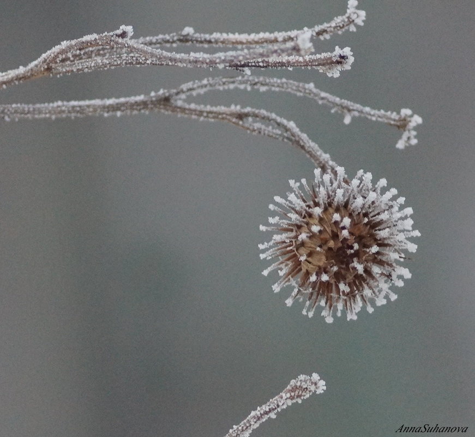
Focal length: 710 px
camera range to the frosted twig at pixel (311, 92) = 0.126 meters.
